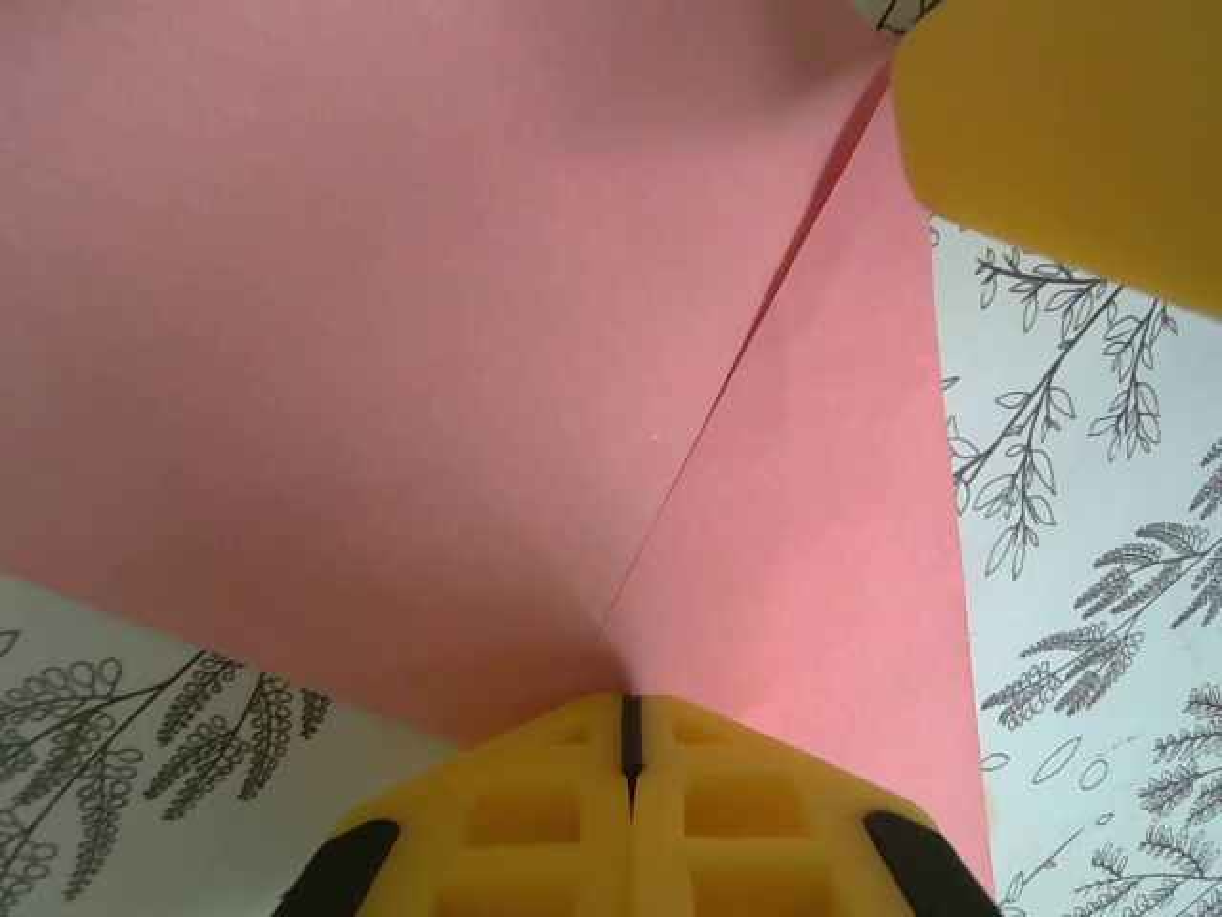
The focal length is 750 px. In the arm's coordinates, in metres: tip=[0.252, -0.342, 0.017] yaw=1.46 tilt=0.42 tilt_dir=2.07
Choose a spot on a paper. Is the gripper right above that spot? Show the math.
Paper: at (791, 600)
Where the gripper would land: (625, 723)
Offset right in the image ≈ 0.024 m
Offset up in the image ≈ 0.013 m
Image right, in the arm's axes = (cos(yaw), sin(yaw)) = (cos(1.46), sin(1.46)) = (0.111, 0.994)
Image up, in the arm's axes = (-sin(yaw), cos(yaw)) = (-0.994, 0.111)
Move = offset right * image right + offset up * image up = 0.024 * (0.111, 0.994) + 0.013 * (-0.994, 0.111) = (-0.010, 0.025) m
Goal = tip + move = (0.252, -0.342) + (-0.010, 0.025) = (0.242, -0.317) m
Distance to move = sqrt((-0.010)^2 + 0.025^2) = 0.027 m
Lined up (within 0.02 m)? 0.027 >= 0.02, so no
